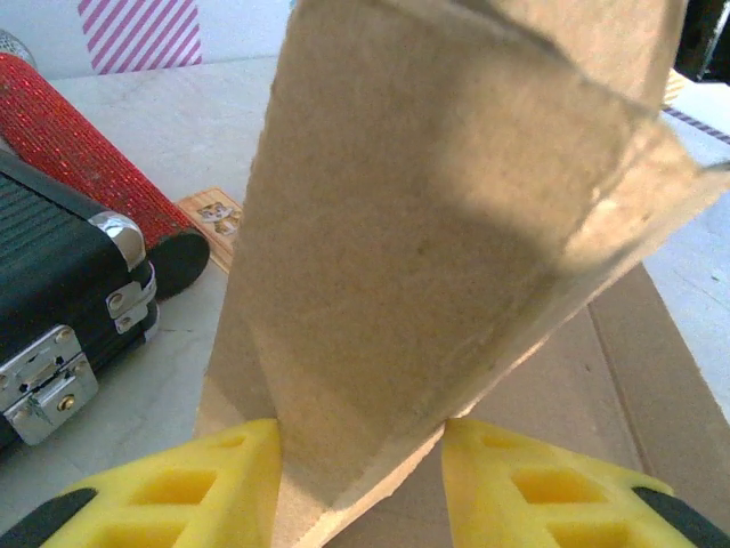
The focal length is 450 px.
Operator: What's the distance between the gripper's fingertips and the small wooden tag at pixel column 217, row 215, in cm?
Robot: 17.6 centimeters.
